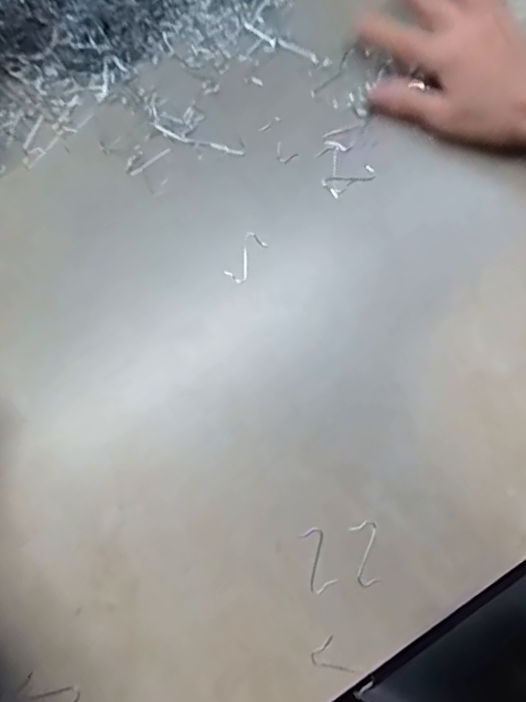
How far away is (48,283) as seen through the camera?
1.292 ft

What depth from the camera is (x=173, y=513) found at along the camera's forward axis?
13.88 inches

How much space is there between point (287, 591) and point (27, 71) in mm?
414

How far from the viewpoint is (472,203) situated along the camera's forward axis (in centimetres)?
37.5

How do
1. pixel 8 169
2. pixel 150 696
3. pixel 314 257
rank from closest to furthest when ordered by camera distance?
pixel 150 696, pixel 314 257, pixel 8 169

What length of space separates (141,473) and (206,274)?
135mm

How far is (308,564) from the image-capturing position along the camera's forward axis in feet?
1.104

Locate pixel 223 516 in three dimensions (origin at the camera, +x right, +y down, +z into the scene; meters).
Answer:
(-0.023, 0.099, 0.350)

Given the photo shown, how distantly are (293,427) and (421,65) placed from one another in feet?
0.834

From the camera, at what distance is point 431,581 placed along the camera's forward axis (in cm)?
32.7

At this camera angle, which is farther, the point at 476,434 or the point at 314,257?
the point at 314,257

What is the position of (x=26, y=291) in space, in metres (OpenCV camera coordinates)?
(-0.156, -0.040, 0.392)

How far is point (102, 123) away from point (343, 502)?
31.6cm

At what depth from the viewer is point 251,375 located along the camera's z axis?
36.9cm

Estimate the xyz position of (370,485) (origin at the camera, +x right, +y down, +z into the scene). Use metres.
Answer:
(0.065, 0.081, 0.348)

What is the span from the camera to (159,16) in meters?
0.434

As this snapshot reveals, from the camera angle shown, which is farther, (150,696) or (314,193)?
(314,193)

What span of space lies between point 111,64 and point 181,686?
1.370 ft

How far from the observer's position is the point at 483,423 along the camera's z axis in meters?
0.351

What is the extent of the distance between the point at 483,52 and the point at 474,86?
22 mm

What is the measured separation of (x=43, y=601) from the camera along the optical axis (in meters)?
0.347

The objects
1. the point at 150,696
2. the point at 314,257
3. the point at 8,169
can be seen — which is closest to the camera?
the point at 150,696

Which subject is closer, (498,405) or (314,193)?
(498,405)
